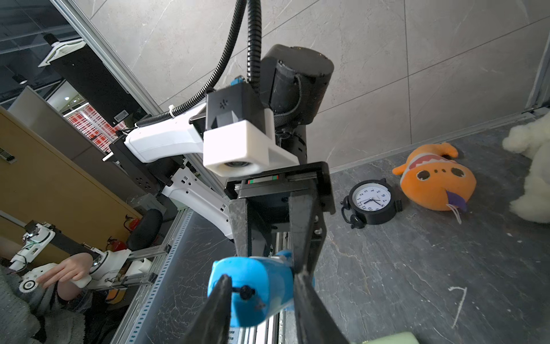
Q: Looking at this photo, is the spot at (124, 286) farther from the camera than the spot at (366, 102)? Yes or no?
A: Yes
Q: Not the pixel distance, the real one: how far is the spot at (366, 102) from the spot at (216, 25) (mm)? No need to be exact. Number only.
A: 460
Q: Tell me which of the spot at (455, 73) and the spot at (302, 85) is more distant from the lens.
A: spot at (455, 73)
Q: How much distance lies between the spot at (455, 73) and the spot at (302, 85), point to point (mm)? No need to be exact. Number only.
A: 589
Q: Farther one, the spot at (216, 25) or the spot at (116, 121)?
A: spot at (116, 121)
Q: Would you say the spot at (473, 267) sits under 170 mm away from the camera? Yes or no?
A: No
